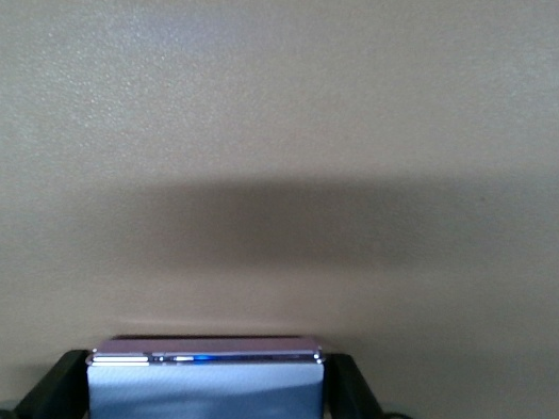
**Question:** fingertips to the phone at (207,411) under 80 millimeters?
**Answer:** yes

